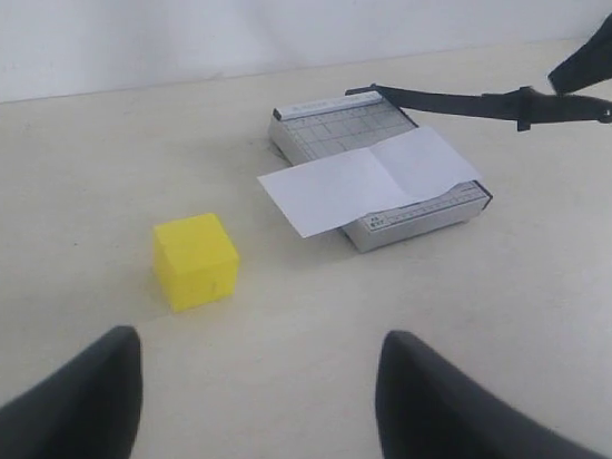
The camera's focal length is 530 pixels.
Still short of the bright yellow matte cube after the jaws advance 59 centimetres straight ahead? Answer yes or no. No.
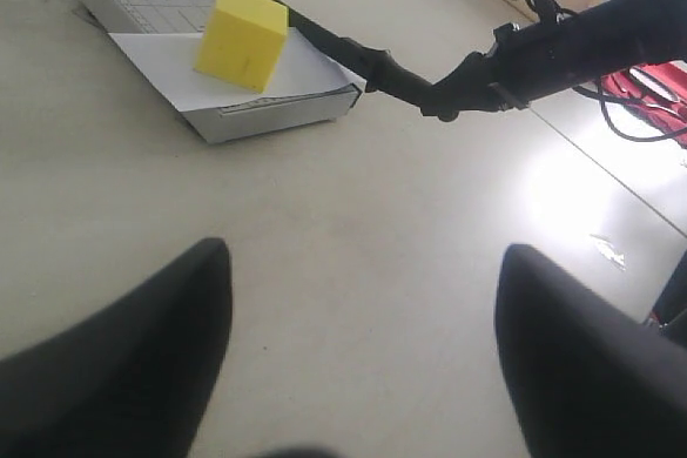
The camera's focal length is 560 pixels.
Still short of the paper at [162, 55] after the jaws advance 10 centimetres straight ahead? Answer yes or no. Yes.
